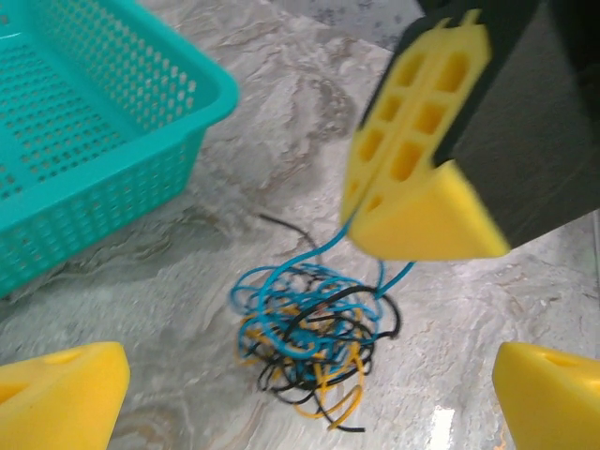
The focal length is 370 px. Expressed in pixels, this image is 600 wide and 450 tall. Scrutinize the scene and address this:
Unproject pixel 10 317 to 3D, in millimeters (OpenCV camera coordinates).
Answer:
(-192, 60, 237)

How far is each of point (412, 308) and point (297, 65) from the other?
334 millimetres

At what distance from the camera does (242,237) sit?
30.5 centimetres

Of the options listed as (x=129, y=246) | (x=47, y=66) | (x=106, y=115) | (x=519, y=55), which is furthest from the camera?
(x=47, y=66)

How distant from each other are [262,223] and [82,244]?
13.5cm

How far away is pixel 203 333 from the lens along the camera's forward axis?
255 millimetres

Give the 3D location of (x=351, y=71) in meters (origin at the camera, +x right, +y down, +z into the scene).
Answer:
(0.061, -0.202, 0.481)

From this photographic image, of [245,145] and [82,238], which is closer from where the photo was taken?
[82,238]

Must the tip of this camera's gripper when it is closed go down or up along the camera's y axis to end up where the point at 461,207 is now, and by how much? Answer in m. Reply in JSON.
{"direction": "up", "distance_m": 0.039}

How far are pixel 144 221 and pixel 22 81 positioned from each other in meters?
0.209

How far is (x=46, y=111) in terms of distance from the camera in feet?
1.114

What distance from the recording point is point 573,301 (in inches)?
13.01

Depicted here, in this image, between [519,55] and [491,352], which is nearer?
[519,55]

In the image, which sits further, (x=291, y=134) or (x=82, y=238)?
(x=291, y=134)

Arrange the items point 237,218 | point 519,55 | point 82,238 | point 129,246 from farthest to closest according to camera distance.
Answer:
point 237,218 → point 129,246 → point 82,238 → point 519,55

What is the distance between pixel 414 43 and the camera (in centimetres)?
10.7

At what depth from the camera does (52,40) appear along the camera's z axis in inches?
14.59

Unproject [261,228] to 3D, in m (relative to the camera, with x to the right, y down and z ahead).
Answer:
(-0.037, 0.002, 0.314)

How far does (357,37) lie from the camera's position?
1.765ft

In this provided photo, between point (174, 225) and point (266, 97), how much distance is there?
0.197m

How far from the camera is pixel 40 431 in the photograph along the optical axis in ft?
0.217

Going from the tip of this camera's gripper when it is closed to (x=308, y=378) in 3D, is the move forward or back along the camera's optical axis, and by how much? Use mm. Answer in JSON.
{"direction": "forward", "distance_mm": 143}

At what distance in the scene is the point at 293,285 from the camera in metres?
0.288

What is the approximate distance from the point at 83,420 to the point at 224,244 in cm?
22.3

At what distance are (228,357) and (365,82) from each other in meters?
0.376

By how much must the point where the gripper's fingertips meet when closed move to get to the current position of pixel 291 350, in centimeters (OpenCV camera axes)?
(-1.0, 4.0, 13.0)

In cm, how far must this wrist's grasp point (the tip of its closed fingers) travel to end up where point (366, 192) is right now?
4.9
